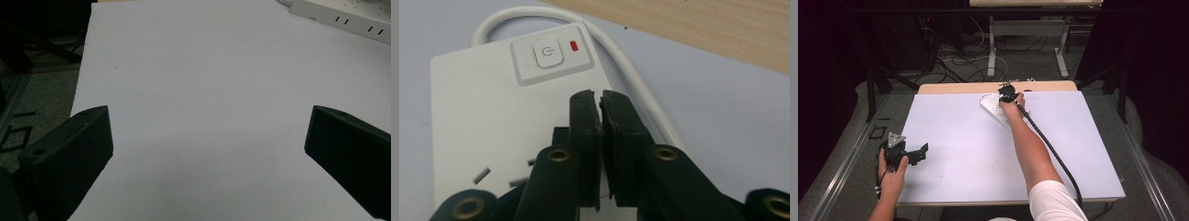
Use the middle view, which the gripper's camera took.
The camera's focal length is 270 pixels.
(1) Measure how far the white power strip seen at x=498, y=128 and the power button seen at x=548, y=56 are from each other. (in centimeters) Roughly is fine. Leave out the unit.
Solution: 4
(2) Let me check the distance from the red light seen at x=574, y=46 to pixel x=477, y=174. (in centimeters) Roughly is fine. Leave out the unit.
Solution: 8
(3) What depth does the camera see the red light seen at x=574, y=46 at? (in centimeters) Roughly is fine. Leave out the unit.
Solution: 14
